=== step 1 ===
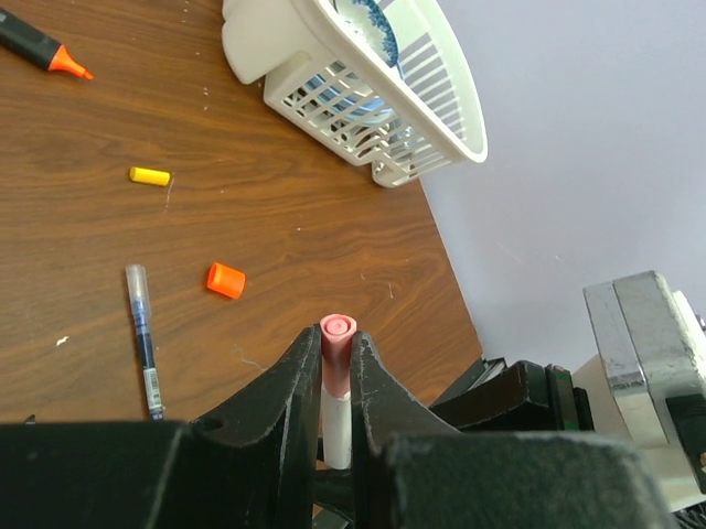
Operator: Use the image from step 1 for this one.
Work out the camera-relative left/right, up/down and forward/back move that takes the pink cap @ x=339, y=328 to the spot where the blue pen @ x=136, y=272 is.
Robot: 0.172 metres left / 0.015 metres up / 0.205 metres forward
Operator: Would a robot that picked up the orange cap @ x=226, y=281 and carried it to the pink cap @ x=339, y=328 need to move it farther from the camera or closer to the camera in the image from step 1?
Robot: closer
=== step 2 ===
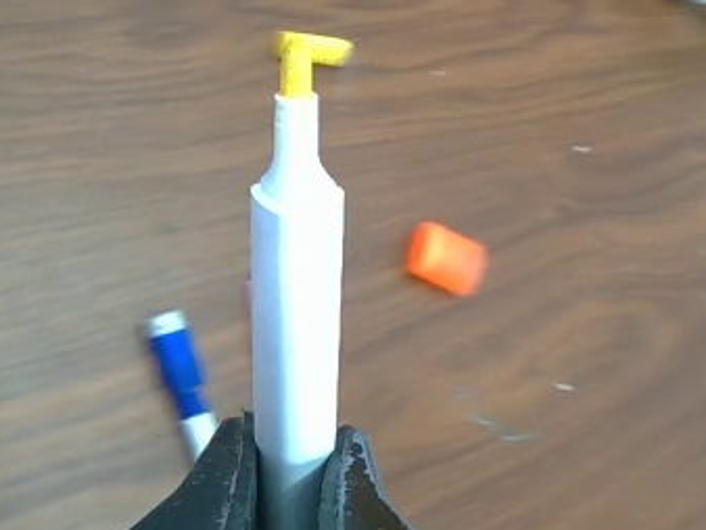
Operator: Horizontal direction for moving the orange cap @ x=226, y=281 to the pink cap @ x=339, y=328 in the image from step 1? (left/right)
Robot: right
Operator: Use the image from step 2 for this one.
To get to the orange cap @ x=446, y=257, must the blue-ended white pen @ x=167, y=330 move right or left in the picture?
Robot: right
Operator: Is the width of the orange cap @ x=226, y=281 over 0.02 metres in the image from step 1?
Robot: yes
